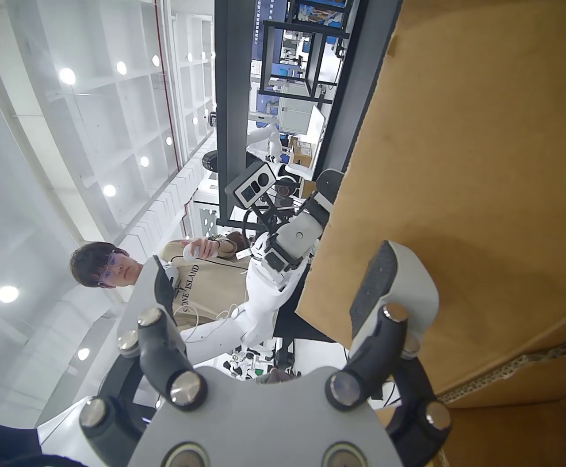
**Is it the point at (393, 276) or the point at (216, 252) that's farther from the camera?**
the point at (216, 252)

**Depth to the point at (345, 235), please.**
131 millimetres

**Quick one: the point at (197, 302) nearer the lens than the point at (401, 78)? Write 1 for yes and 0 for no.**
0

